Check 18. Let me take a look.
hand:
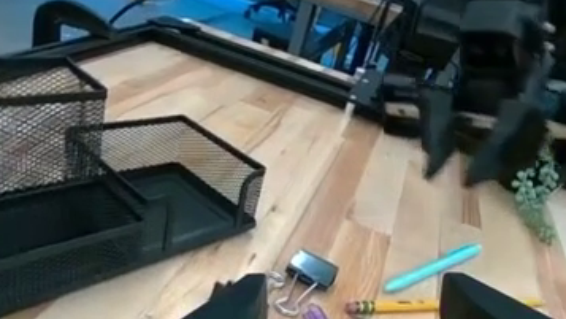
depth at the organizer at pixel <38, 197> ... 32.7 centimetres
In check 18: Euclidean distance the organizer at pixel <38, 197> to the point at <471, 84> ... 32.6 centimetres
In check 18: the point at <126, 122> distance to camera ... 40.5 centimetres
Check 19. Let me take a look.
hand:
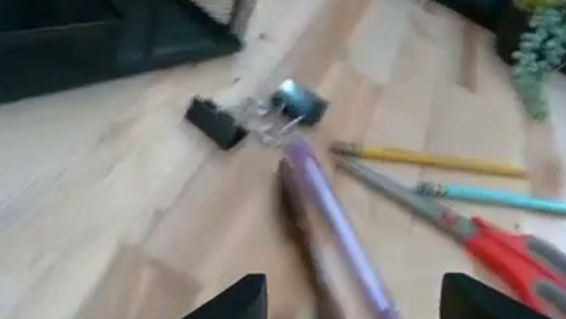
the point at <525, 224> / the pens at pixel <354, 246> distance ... 16.4 centimetres
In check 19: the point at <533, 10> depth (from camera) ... 57.3 centimetres
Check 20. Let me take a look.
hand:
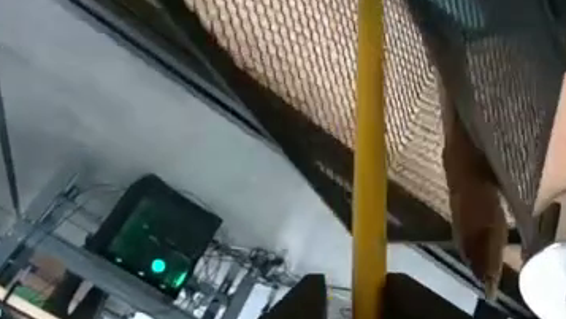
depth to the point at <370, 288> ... 9.5 centimetres
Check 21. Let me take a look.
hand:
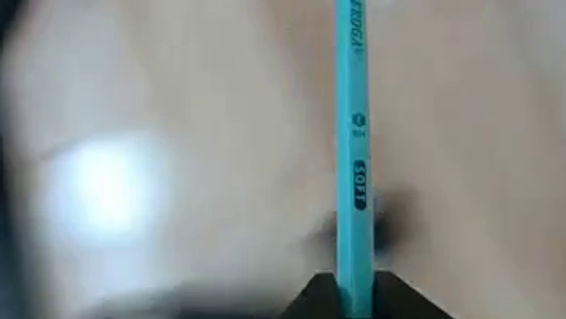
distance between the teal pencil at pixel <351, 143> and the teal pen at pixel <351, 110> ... 0.6 centimetres
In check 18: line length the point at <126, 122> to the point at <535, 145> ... 31.3 centimetres
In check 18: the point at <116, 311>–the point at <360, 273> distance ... 18.1 centimetres
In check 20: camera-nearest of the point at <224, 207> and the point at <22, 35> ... The point at <22, 35>
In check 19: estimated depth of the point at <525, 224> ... 35.4 centimetres
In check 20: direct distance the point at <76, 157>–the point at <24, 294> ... 85.6 centimetres
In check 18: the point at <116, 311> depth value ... 29.5 centimetres
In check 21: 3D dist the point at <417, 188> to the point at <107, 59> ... 26.1 centimetres
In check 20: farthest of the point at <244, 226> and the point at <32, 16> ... The point at <244, 226>
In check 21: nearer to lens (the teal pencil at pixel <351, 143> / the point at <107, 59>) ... The teal pencil at pixel <351, 143>
